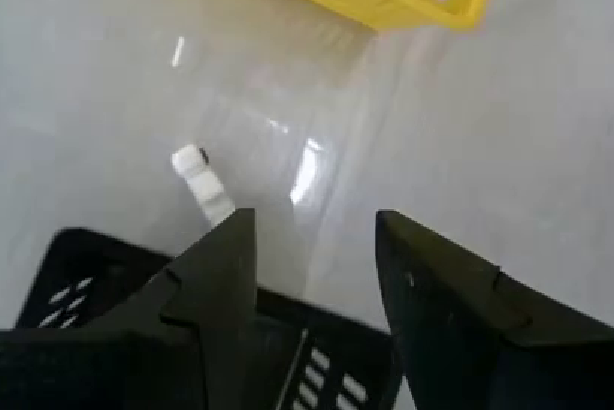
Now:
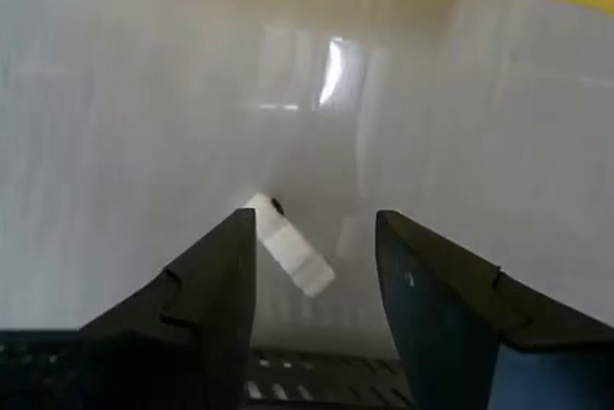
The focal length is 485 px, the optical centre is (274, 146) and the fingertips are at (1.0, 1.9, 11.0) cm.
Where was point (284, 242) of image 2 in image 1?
[203, 182]
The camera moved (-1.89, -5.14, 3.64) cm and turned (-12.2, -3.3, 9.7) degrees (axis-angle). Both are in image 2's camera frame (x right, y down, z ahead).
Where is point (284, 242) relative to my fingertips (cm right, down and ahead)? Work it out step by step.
Same point in image 1: (203, 182)
Lens distortion: small
Without the rotation = (203, 182) rotated by (12.2, 3.3, -9.7) degrees = (229, 88)
Parallax in y = 88 - 242 = -154 px
Pixels from centre = 88 - 146 = -58 px
Depth = (focal length × move down - pixels from centre × move ahead) / parallax = (485 × (-5.14) - (-58) × 3.64) / (-154) = (-2492.9 - (-211.12)) / (-154) = -2281.78 / (-154) = 14.8 cm
Right of the camera = (x - centre x) × depth / focal length = (284 - 274) × 14.8 / 485 = 0.3 cm
Down from the camera = (y - centre y) × depth / focal length = (242 - 146) × 14.8 / 485 = 2.9 cm
From the fingertips = (right, down, depth) - fingertips = (0.3, 2.9, 14.8) - (1.0, 1.9, 11.0) = (-0.7, 1.0, 3.8) cm
Would the fingertips close on that exact spot? no
